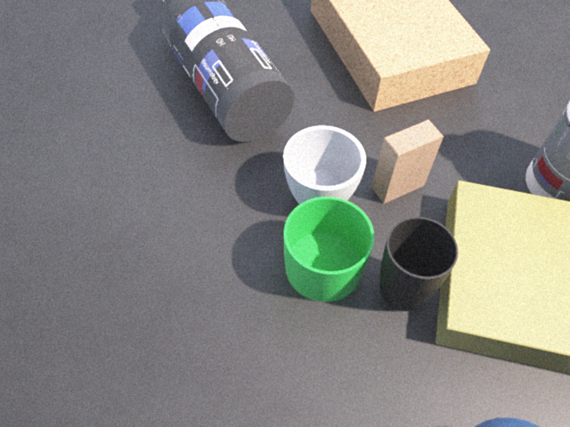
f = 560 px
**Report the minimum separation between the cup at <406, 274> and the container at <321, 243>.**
0.3 in.

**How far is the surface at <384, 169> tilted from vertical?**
0 degrees.

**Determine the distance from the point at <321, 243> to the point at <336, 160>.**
3.0 in.

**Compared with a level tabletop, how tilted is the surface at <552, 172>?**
90 degrees.

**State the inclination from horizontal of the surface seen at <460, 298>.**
0 degrees.

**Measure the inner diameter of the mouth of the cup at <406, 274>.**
1.8 in.

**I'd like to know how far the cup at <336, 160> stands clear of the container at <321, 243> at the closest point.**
0.2 in.

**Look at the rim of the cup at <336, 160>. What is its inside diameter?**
2.3 in.

